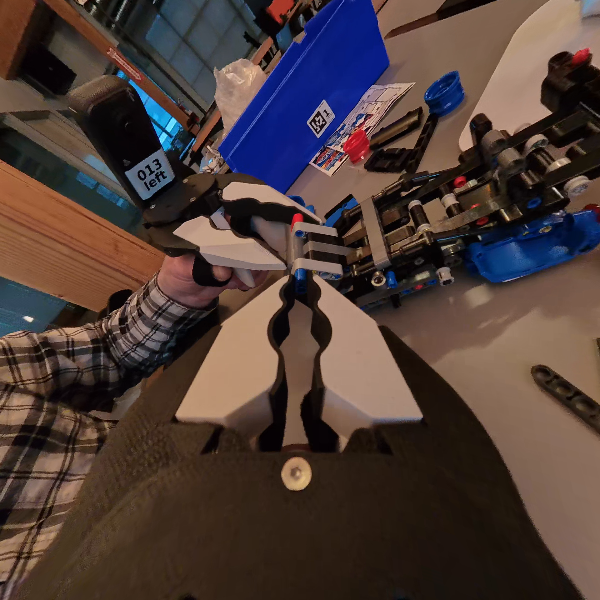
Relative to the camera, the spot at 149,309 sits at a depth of 31.8 cm.
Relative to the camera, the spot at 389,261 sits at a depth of 13.8 cm.
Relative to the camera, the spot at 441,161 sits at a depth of 22.2 cm.
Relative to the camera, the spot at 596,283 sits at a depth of 11.9 cm.
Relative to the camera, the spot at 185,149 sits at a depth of 479.6 cm.
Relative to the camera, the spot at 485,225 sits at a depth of 12.3 cm.
